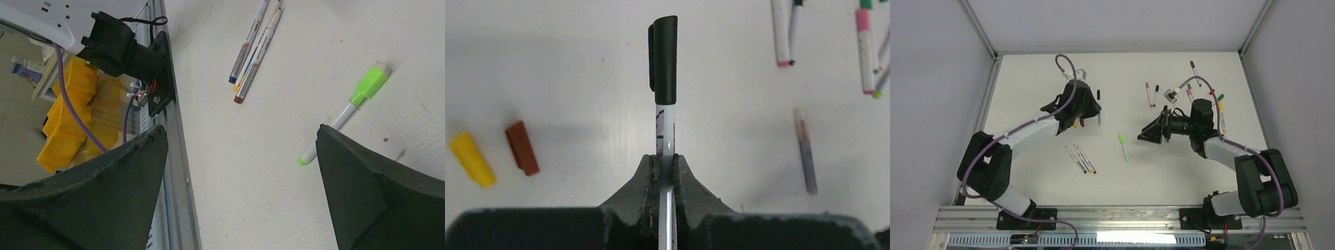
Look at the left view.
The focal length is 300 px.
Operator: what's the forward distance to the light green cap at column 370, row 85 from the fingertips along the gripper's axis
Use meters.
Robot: Approximately 0.081 m.
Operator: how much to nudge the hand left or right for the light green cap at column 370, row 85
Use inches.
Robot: 4.1 in right.
